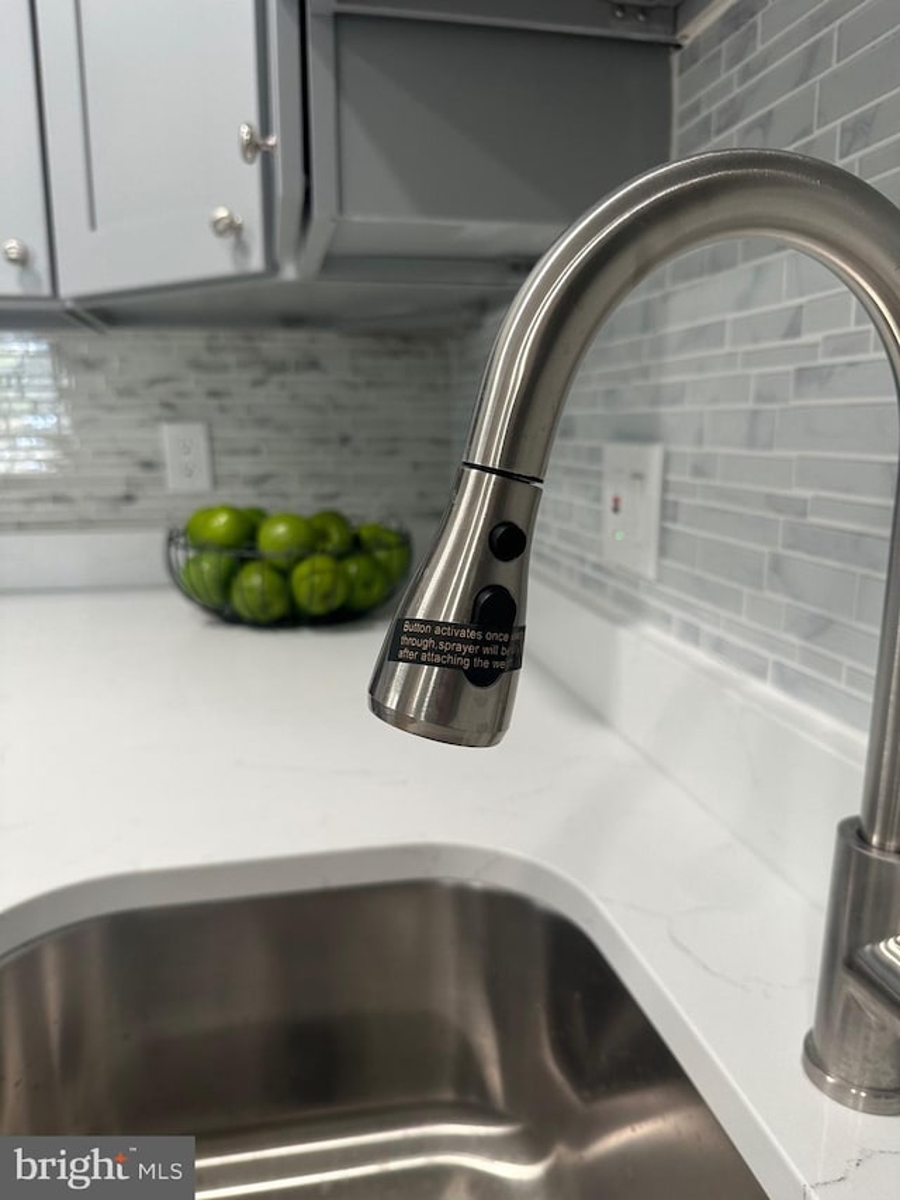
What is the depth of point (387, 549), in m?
1.241
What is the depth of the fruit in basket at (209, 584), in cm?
117.5
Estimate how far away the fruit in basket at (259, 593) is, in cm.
115.9
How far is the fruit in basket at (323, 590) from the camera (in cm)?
115.6
